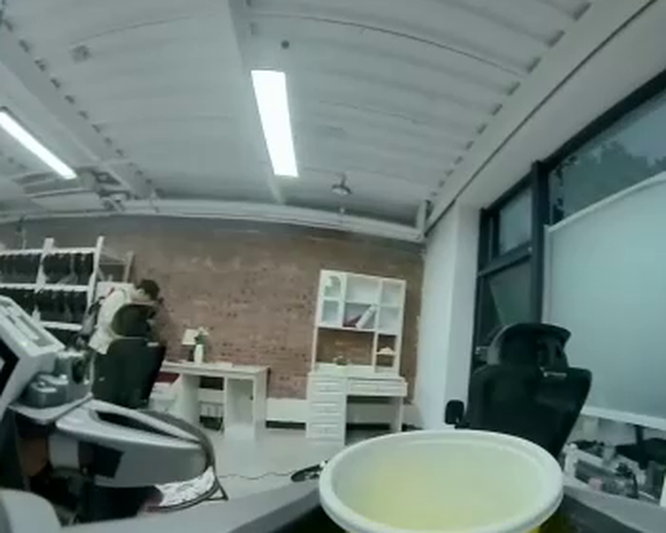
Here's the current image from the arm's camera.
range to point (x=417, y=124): 2.2 metres
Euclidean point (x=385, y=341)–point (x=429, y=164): 1.9 metres
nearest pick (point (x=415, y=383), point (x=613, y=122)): Point (x=613, y=122)
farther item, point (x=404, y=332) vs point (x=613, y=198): Point (x=404, y=332)
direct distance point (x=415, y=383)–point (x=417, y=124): 2.6 metres
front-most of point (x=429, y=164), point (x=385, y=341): Point (x=429, y=164)
